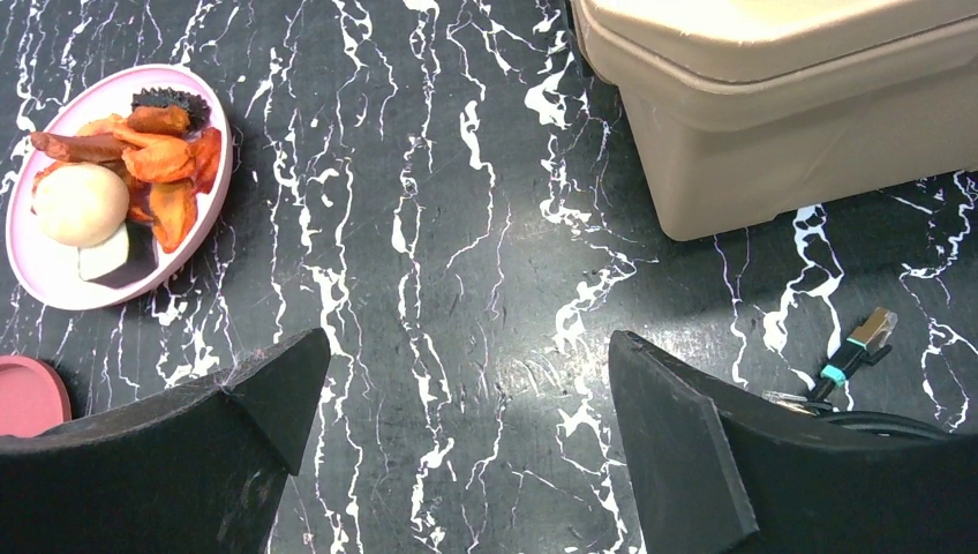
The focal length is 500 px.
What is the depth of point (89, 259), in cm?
34.9
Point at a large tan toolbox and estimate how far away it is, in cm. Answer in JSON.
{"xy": [799, 100], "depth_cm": 12.2}
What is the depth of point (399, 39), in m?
0.374
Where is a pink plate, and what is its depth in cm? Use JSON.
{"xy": [45, 271], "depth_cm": 36.9}
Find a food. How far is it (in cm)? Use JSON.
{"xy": [83, 193], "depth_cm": 32.7}
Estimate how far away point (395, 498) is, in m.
0.283
